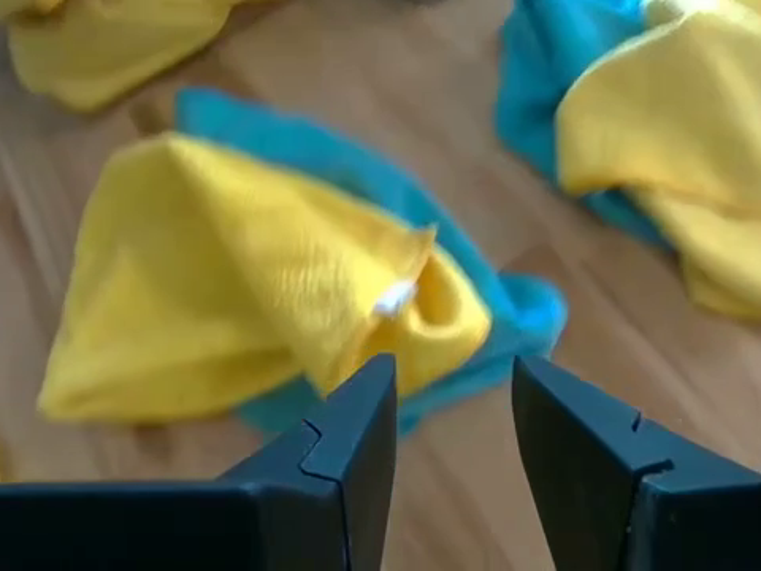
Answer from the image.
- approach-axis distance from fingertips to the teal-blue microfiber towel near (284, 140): 22 centimeters
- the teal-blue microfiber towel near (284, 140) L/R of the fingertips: left
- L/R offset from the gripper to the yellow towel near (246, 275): left by 8 centimeters
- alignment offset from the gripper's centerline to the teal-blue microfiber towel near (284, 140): left by 9 centimeters, then up by 3 centimeters
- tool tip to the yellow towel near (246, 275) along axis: 12 centimeters
